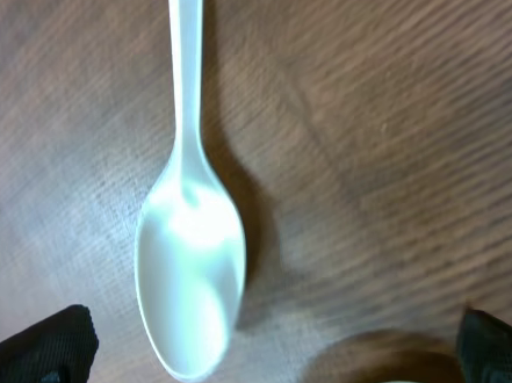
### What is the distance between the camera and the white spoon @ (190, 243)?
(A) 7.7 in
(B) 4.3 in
(B)

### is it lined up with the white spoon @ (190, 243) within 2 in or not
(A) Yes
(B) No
(A)

